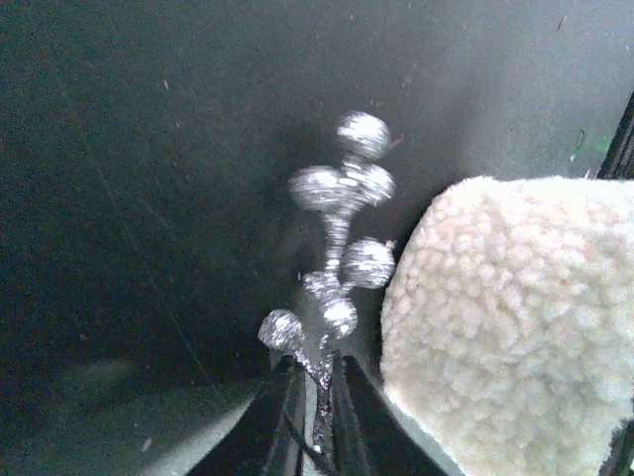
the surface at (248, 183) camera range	76 millimetres.
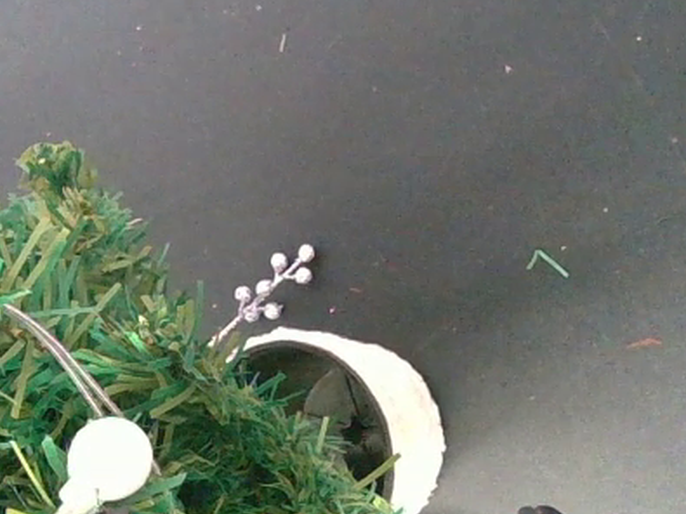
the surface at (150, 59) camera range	425 millimetres.
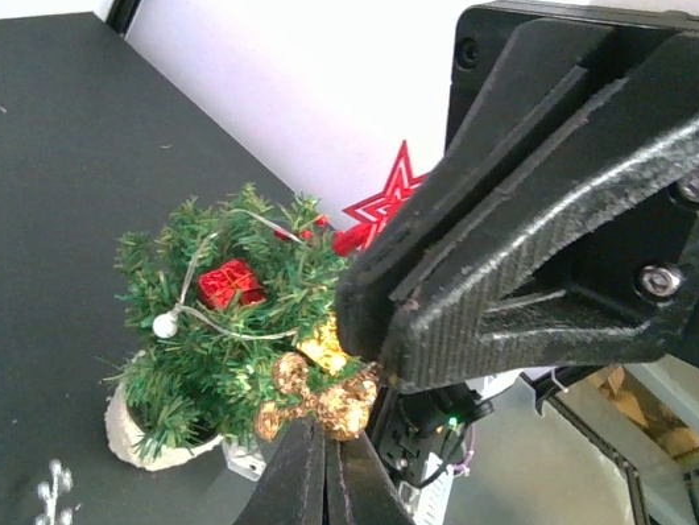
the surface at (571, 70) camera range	95 millimetres.
